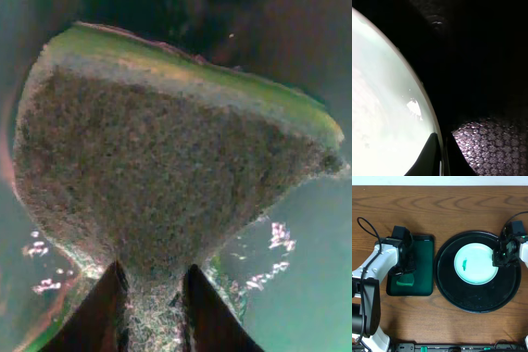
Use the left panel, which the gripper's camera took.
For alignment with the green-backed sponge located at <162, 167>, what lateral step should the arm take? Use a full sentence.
Relative to the jaws, the side-to-side position of the green-backed sponge located at <162, 167> is 0.3cm to the right.
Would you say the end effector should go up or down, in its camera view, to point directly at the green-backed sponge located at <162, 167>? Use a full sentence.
To face the green-backed sponge located at <162, 167> head-on, the arm should shift in its camera frame up.
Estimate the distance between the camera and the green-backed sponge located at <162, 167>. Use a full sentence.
The image puts the green-backed sponge located at <162, 167> at a depth of 7.2cm.
